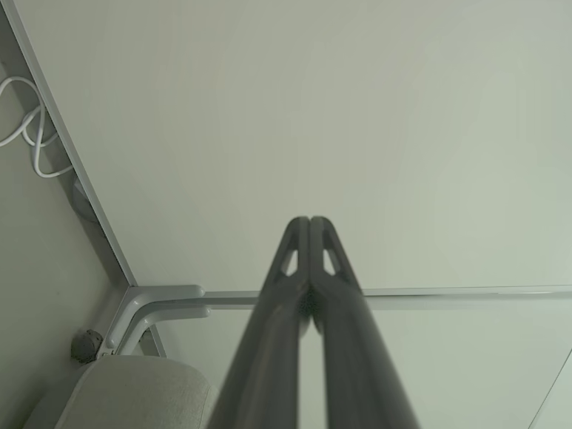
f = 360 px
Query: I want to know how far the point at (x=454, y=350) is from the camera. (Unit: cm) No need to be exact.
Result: Approximately 97 centimetres
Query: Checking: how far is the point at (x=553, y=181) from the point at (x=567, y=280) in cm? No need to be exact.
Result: Approximately 32 centimetres
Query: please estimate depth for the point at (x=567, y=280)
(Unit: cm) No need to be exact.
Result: Approximately 83 centimetres
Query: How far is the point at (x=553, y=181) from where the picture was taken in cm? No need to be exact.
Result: Approximately 67 centimetres
